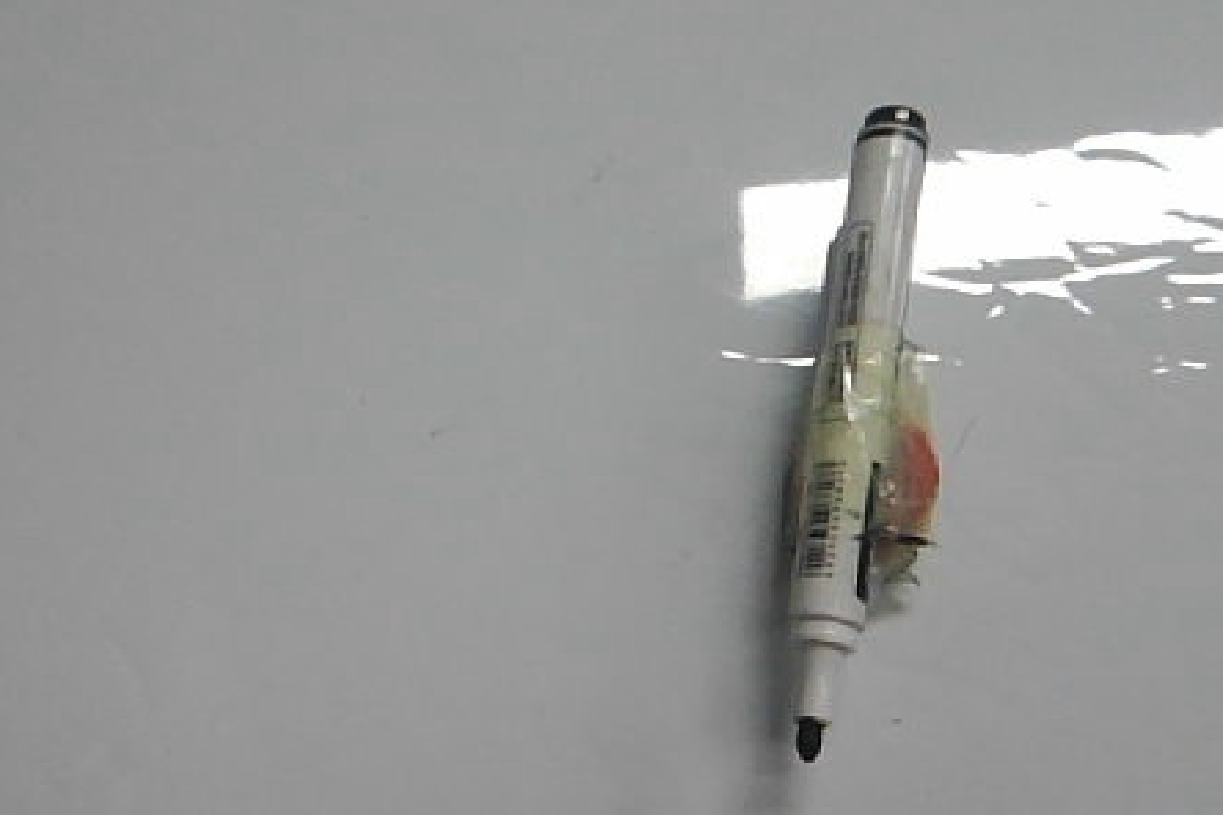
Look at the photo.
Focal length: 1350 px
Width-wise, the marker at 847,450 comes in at 0.7in.
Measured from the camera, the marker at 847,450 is 10.1in away.
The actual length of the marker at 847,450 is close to 5.3in.
